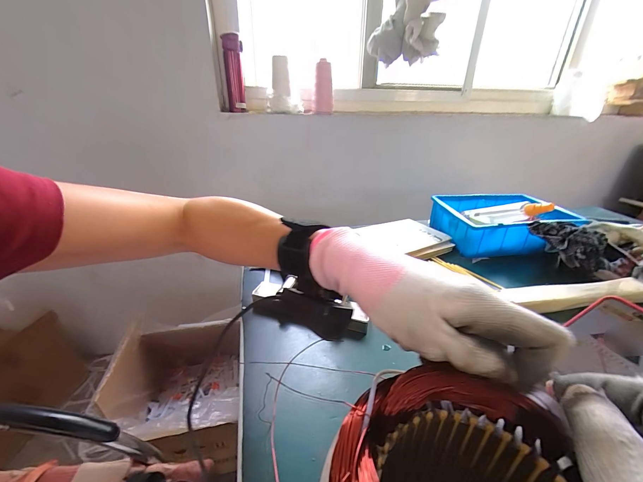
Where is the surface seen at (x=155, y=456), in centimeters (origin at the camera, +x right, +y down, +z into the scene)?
(-28.5, 36.9, 47.7)

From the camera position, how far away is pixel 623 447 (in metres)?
0.108

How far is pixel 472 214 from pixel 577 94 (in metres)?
1.050

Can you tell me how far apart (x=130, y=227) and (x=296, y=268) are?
0.509 feet

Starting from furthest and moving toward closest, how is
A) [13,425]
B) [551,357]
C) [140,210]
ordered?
[13,425]
[140,210]
[551,357]

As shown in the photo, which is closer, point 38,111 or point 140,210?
point 140,210

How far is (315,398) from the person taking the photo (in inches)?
13.16

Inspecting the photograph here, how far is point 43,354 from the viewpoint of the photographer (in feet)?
3.046

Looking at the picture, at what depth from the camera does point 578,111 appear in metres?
1.195

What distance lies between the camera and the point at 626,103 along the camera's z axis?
1.282 meters

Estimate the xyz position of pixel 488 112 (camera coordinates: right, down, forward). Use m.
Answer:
(0.709, -0.545, 1.184)

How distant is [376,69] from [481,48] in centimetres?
55.1

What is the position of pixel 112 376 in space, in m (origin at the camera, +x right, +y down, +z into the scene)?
(-0.526, 0.342, 0.702)

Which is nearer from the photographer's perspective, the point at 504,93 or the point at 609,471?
the point at 609,471

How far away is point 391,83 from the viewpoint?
104.9cm

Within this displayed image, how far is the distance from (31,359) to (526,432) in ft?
4.363

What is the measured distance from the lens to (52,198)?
0.685ft

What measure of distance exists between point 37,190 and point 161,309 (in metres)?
1.031

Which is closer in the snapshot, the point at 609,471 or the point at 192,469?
the point at 609,471

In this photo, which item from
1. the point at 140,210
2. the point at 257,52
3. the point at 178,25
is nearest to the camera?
the point at 140,210

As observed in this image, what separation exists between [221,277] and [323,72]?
803 millimetres

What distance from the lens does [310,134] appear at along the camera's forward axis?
1014mm

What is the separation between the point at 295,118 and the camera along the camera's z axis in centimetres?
94.7
